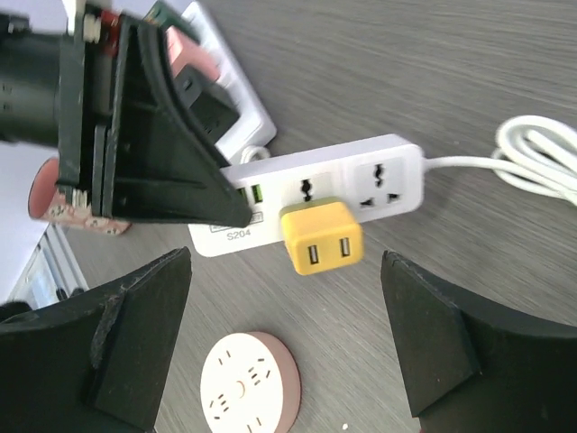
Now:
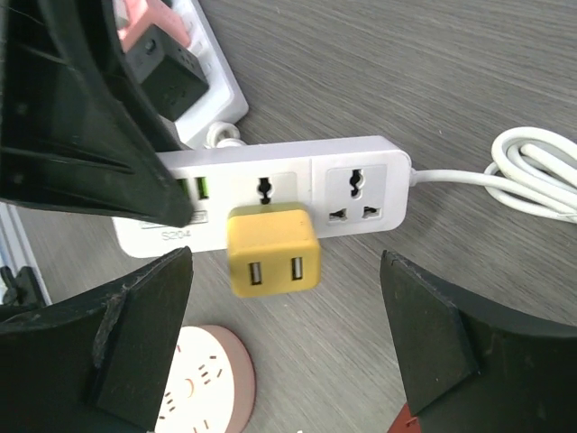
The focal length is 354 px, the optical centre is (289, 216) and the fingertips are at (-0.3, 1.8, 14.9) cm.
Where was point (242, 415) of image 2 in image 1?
[290, 412]
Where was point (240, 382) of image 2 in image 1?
[286, 382]
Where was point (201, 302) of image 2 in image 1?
[244, 311]
